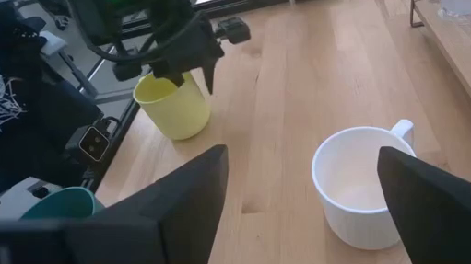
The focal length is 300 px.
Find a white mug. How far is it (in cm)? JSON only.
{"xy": [361, 184], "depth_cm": 30.8}
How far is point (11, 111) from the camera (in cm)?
42.6
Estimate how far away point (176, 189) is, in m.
0.07
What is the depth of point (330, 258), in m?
0.29
